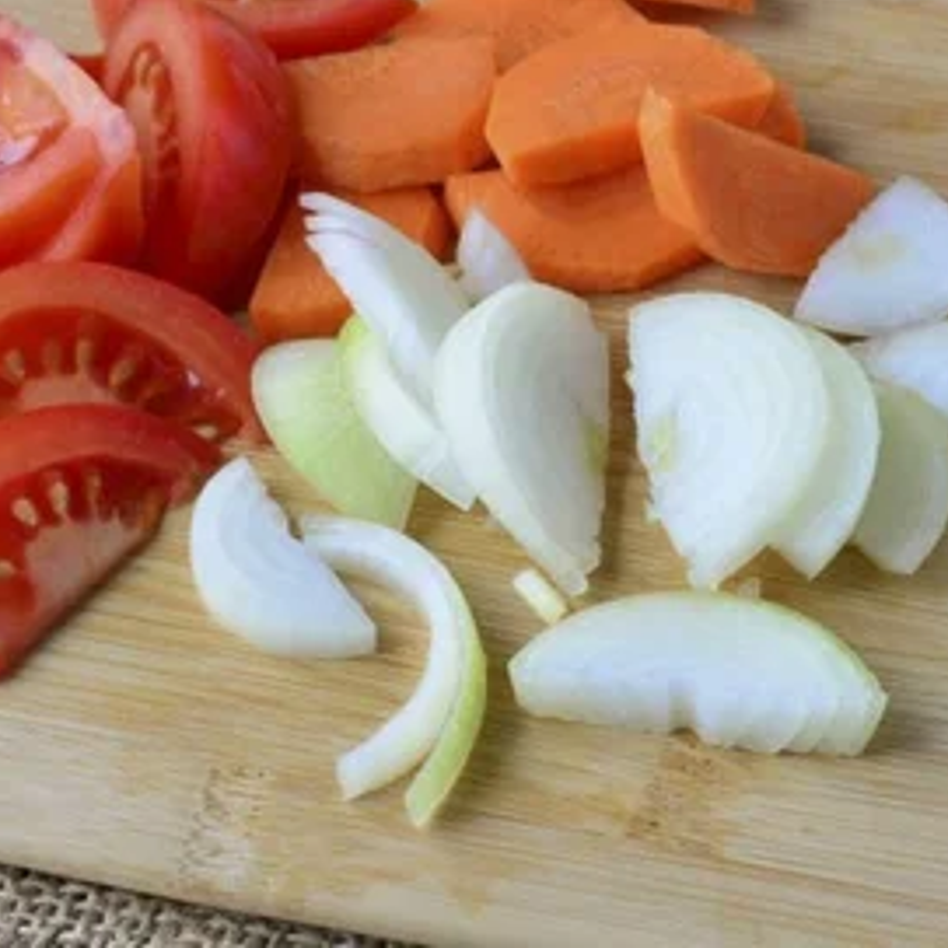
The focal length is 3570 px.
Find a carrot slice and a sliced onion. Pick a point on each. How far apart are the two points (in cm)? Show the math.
Carrot slice: at (606, 92), depth ~ 60.4 cm
Sliced onion: at (704, 673), depth ~ 52.6 cm
Gap in the image plane ~ 9.0 cm
Depth gap = 60.4 - 52.6 = 7.8 cm
Straight-line distance = sqrt(gap in the image plane**2 + depth gap**2) = sqrt(9.0**2 + 7.8**2) = 11.9 cm
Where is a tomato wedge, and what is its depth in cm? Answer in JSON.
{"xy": [26, 529], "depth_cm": 54.9}
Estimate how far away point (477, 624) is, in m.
0.546
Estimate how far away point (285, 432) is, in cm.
56.7
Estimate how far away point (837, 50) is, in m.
0.638
